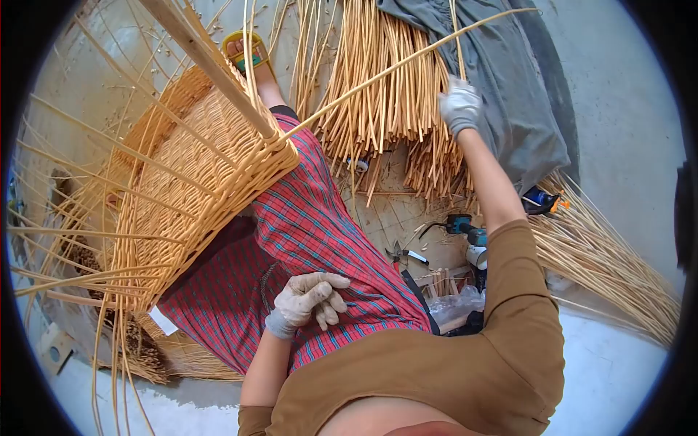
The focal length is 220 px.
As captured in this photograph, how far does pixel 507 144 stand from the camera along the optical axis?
0.574 m

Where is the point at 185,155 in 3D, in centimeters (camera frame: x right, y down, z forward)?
(-40.5, -15.2, 42.8)

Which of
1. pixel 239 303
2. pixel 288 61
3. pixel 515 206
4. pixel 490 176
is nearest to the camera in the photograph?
pixel 515 206

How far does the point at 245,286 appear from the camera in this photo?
48.4cm

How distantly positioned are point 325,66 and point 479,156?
0.539 meters

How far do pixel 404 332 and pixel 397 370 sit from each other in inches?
2.80

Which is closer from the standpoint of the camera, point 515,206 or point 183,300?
point 515,206

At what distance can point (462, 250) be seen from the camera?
0.842 meters

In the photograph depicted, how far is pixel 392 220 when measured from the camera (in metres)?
0.770

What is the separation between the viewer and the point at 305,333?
1.350 feet

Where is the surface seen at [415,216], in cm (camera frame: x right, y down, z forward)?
(23.2, -0.6, 77.8)

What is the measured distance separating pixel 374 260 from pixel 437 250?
1.722ft

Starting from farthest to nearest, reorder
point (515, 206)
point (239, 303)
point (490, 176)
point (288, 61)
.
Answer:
1. point (288, 61)
2. point (239, 303)
3. point (490, 176)
4. point (515, 206)

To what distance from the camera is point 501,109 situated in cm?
51.6

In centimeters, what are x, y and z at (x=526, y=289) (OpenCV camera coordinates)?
(21.5, 8.8, 20.0)

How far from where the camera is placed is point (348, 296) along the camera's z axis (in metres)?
0.364

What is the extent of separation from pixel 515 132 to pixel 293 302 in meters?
0.806

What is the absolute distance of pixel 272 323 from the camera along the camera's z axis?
13.17 inches

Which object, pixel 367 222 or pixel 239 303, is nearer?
pixel 239 303

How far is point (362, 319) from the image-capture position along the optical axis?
1.263 ft

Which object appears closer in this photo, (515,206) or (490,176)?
(515,206)

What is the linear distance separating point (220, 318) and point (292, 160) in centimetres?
37.5

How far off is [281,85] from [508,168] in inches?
32.29
